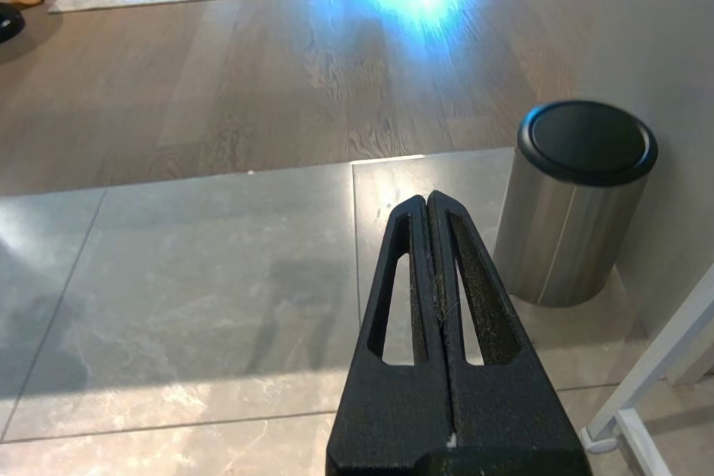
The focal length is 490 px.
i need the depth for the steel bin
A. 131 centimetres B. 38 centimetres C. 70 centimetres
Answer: C
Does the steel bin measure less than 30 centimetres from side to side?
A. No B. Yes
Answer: B
